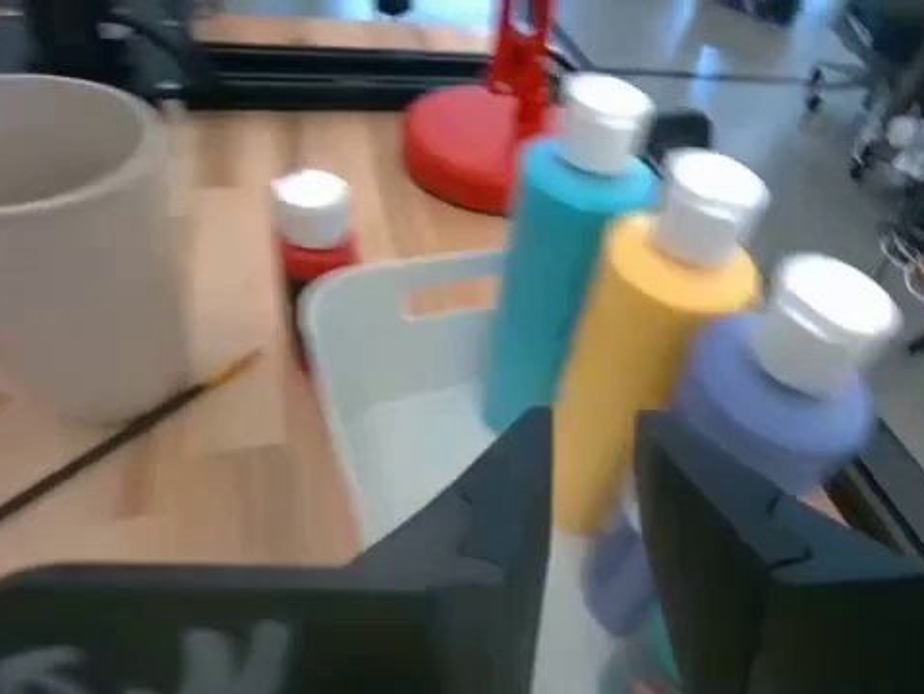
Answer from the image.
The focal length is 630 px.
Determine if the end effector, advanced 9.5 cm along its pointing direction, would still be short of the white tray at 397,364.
yes
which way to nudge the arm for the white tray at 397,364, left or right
left
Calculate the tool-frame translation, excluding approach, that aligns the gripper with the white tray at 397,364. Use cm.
left: 7.9 cm, down: 5.2 cm
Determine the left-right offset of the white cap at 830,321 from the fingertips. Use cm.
right: 5.4 cm
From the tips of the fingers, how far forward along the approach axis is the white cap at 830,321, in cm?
3.8 cm
